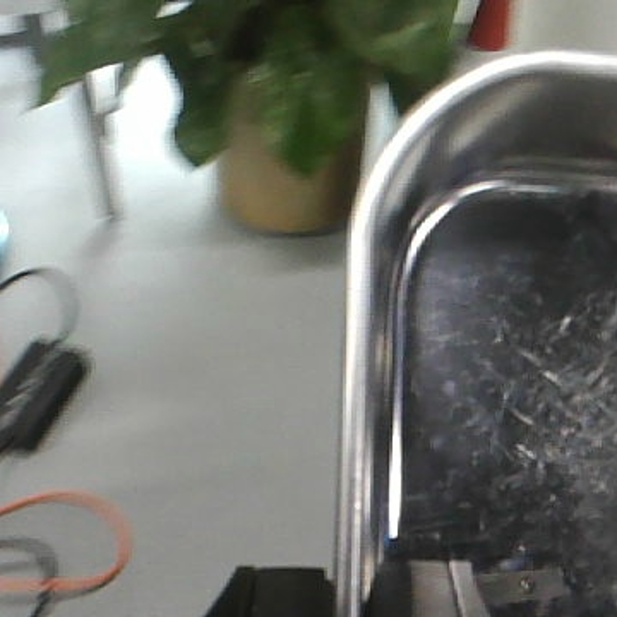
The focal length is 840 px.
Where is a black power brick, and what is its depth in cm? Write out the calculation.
Location: (45, 376)
Opposite edges: (5, 376), (60, 412)
Size in the image = √((60 − 5)² + (412 − 376)²) = 66 px
Physical size ≈ 9.9 cm
Distance = focal length × physical size / size in the image = 840 × 9.9 / 66 = 126.0 cm
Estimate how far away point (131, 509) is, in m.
1.246
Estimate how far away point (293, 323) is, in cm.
146.1
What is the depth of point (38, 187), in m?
1.617
